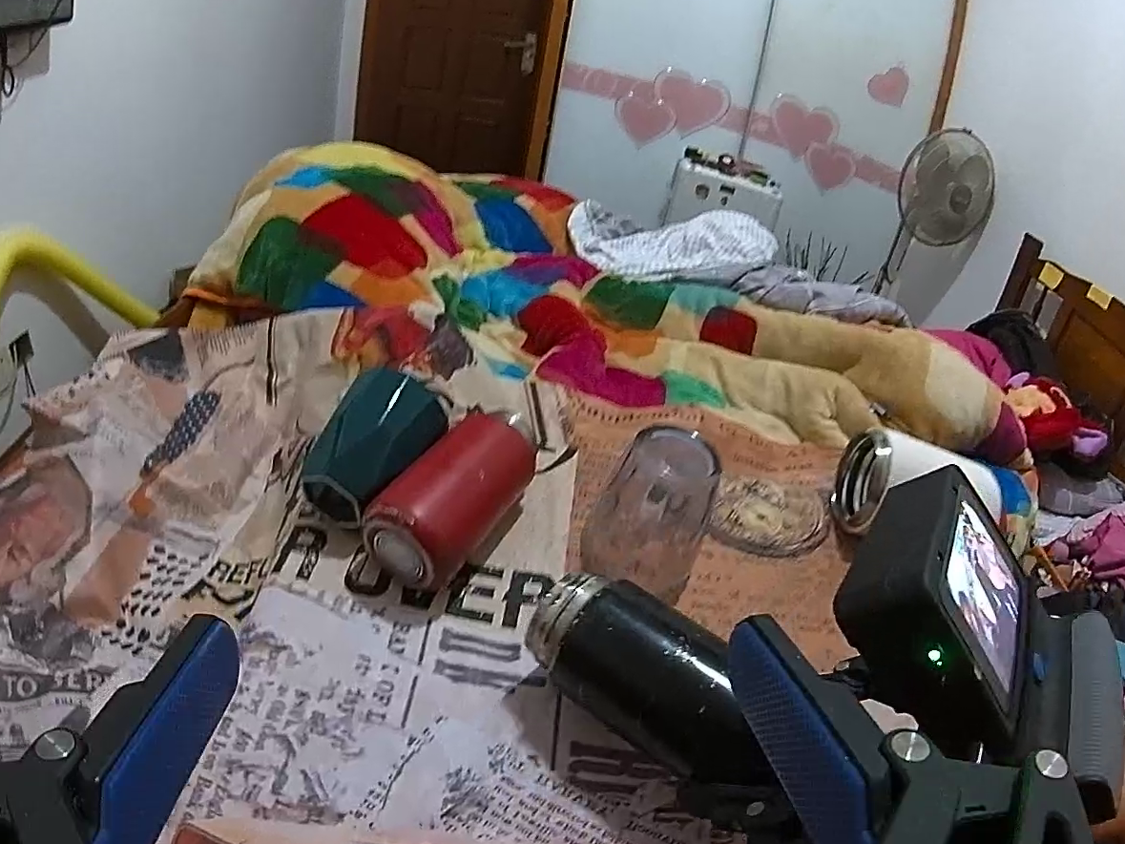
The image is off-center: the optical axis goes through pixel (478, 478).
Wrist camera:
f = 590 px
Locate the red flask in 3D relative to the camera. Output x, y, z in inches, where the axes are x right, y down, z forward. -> (-0.6, 0.9, 12.4)
